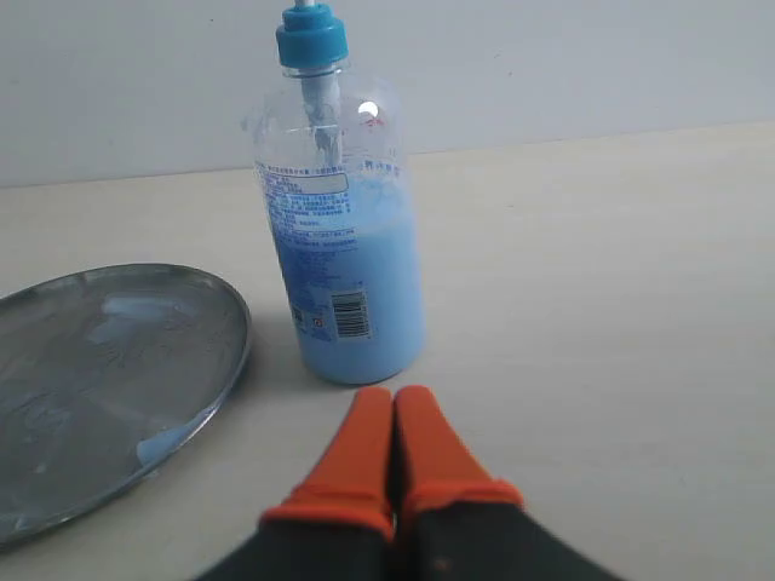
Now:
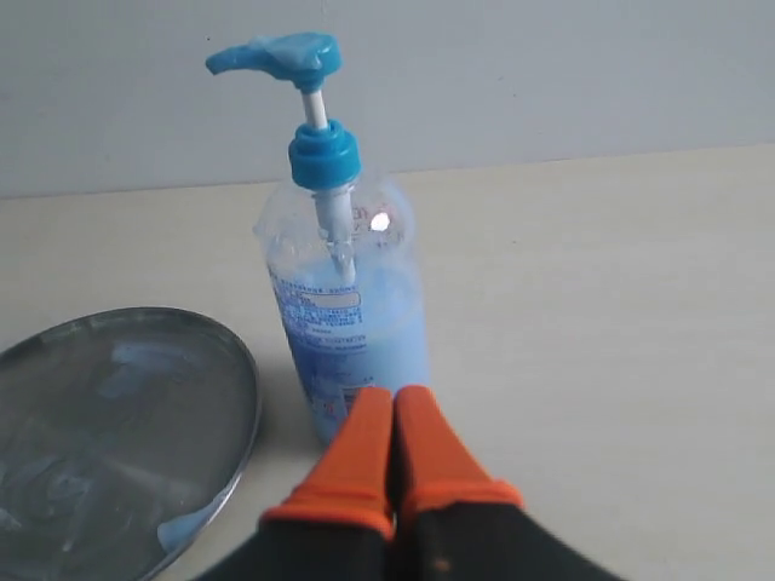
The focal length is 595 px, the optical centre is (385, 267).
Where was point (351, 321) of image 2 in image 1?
[339, 210]
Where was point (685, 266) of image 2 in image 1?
[686, 223]
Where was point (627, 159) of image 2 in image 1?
[626, 140]
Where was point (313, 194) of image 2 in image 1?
[299, 74]
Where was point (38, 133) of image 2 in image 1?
[47, 118]
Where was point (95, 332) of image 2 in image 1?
[88, 287]
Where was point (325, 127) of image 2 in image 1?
[312, 5]
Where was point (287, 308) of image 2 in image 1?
[274, 201]
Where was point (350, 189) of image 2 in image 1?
[337, 71]
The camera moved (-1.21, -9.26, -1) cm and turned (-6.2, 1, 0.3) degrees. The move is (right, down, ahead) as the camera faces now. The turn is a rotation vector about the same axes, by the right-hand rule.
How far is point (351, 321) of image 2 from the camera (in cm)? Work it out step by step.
Match in image 1: (339, 210)
Lens distortion: small
With the camera's turn undone = (339, 210) rotated by (6.2, -1, -0.3) degrees = (327, 144)
Disparity in y = 144 - 321 = -177 px
Pixels from centre = 144 - 267 = -123 px
Depth = (focal length × move down - pixels from centre × move ahead) / disparity = (595 × (-9.26) - (-123) × (-1)) / (-177) = (-5509.7 - 123) / (-177) = -5632.7 / (-177) = 31.8 cm
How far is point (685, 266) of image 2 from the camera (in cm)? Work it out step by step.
Match in image 1: (686, 223)
Lens distortion: small
With the camera's turn undone = (686, 223) rotated by (6.2, -1, -0.3) degrees = (677, 157)
Disparity in y = 157 - 266 = -109 px
Pixels from centre = 157 - 267 = -110 px
Depth = (focal length × move down - pixels from centre × move ahead) / disparity = (595 × (-9.26) - (-110) × (-1)) / (-109) = (-5509.7 - 110) / (-109) = -5619.7 / (-109) = 51.6 cm
